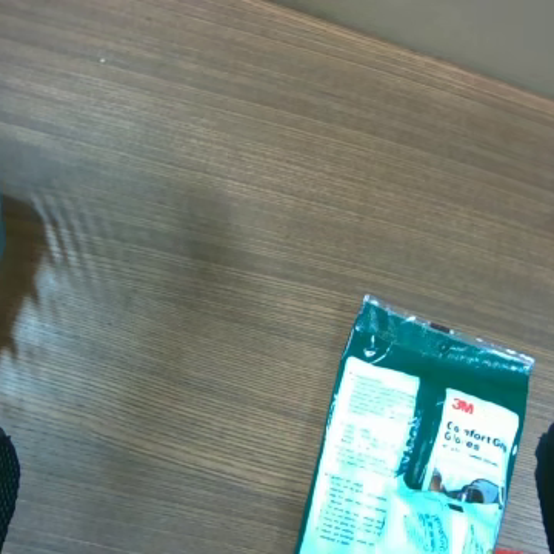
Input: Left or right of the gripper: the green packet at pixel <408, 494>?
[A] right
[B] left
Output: A
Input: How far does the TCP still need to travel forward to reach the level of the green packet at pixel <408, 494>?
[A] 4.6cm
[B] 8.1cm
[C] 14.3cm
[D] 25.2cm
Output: C
